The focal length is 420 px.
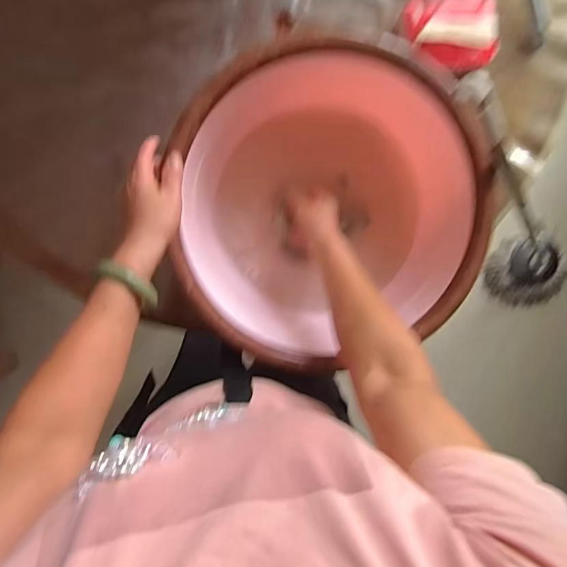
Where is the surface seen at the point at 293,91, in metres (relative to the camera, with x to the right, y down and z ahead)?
(0.014, -0.276, 0.601)

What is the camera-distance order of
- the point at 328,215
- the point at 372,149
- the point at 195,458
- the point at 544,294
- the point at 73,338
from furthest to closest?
the point at 544,294 > the point at 372,149 > the point at 328,215 > the point at 73,338 > the point at 195,458

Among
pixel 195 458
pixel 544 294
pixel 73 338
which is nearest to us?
pixel 195 458

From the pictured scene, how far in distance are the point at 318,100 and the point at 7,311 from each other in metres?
1.034

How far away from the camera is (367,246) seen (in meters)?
0.677

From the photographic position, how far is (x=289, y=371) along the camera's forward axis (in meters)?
0.540

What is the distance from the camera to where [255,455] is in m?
0.249

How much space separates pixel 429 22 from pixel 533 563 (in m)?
0.617

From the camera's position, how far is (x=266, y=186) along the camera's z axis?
2.138 ft

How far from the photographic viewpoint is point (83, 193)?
69.5 cm

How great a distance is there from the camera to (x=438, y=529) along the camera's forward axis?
0.695 ft

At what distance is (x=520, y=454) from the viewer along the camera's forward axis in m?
1.454

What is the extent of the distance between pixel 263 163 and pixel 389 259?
250 mm

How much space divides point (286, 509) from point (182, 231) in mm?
377

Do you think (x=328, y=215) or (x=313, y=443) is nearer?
(x=313, y=443)

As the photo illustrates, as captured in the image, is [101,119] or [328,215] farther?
[101,119]

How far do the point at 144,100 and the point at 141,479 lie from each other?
1.984 feet

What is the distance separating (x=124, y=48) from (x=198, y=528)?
67.7cm

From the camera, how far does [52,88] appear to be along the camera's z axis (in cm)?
64.5

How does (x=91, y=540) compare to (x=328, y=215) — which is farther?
(x=328, y=215)

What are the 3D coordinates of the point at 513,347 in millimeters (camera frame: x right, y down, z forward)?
(756, 210, 1376)

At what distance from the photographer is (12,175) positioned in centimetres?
65.8

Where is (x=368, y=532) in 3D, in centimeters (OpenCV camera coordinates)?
(4.1, 12.1, 20.4)
